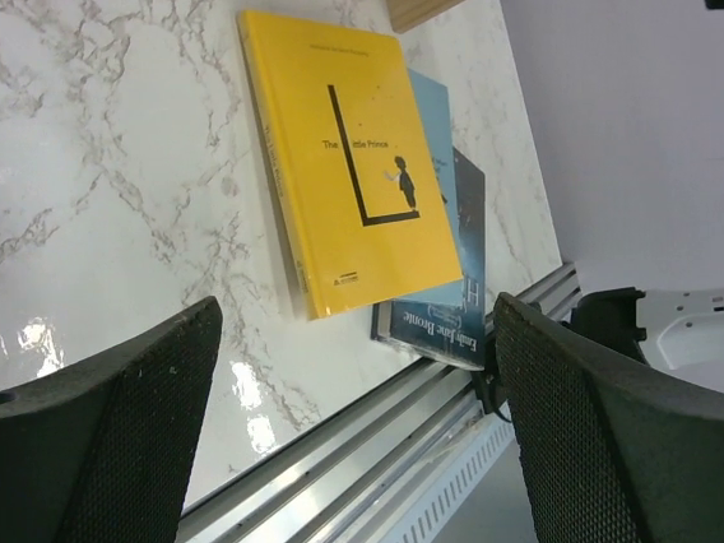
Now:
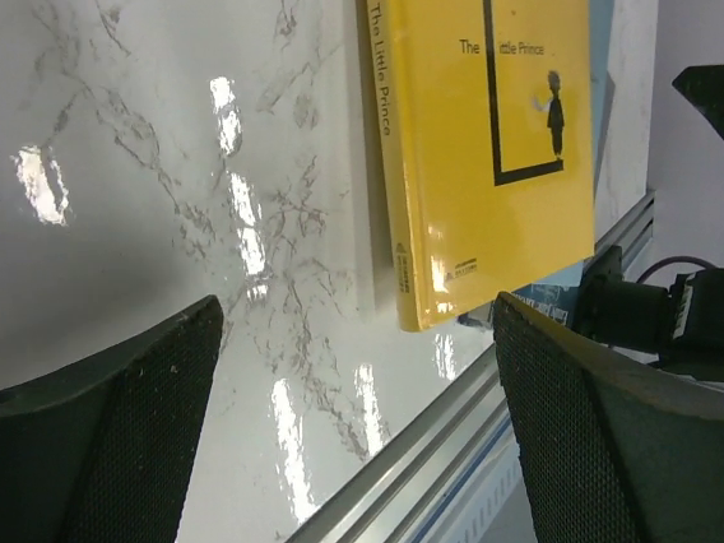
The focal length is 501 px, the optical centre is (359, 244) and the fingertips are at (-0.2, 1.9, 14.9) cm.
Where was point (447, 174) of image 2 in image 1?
[325, 218]
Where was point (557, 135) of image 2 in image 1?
[410, 195]
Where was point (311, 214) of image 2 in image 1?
[238, 246]
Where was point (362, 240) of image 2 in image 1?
[277, 266]
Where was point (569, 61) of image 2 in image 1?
[410, 150]
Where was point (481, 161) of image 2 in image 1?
[350, 210]
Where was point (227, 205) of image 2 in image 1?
[182, 234]
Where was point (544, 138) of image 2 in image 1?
[399, 197]
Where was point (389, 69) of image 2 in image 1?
[277, 159]
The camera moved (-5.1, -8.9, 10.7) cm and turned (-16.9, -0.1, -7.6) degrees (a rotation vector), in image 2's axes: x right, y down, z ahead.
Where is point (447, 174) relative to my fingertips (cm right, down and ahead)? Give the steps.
Same point in image 1: (325, 218)
Lens distortion: small
Without the rotation = (325, 218) rotated by (16.9, 0.1, 7.6) degrees = (338, 59)
Parallax in y = 59 - 174 = -115 px
Pixels from centre = 59 - 244 = -185 px
Depth = (focal length · move down - pixels from centre · move ahead) / parallax = (501 · (-8.9) - (-185) · 10.7) / (-115) = (-4458.9 - (-1979.5)) / (-115) = -2479.4 / (-115) = 21.6 cm
Right of the camera = (x - centre x) · depth / focal length = (447 - 359) · 21.6 / 501 = 3.8 cm
Down from the camera = (y - centre y) · depth / focal length = (174 - 244) · 21.6 / 501 = -3.0 cm
From the fingertips = (right, down, depth) - fingertips = (3.8, -3.0, 21.6) - (-0.2, 1.9, 14.9) = (4.0, -4.9, 6.7) cm
Would the fingertips close on that exact spot? no
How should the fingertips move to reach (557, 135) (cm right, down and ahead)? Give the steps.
Same point in image 1: (410, 195)
Lens distortion: small
Without the rotation = (410, 195) rotated by (16.9, 0.1, 7.6) degrees = (432, 45)
Parallax in x = 432 - 557 = -125 px
Pixels from centre = 432 - 359 = 73 px
Depth = (focal length · move right - pixels from centre · move ahead) / parallax = (501 · (-5.1) - 73 · 10.7) / (-125) = (-2555.1 - 781.1) / (-125) = -3336.2 / (-125) = 26.7 cm
Right of the camera = (x - centre x) · depth / focal length = (557 - 359) · 26.7 / 501 = 10.6 cm
Down from the camera = (y - centre y) · depth / focal length = (135 - 244) · 26.7 / 501 = -5.8 cm
From the fingertips = (right, down, depth) - fingertips = (10.6, -5.8, 26.7) - (-0.2, 1.9, 14.9) = (10.8, -7.7, 11.8) cm
Would the fingertips close on that exact spot? no
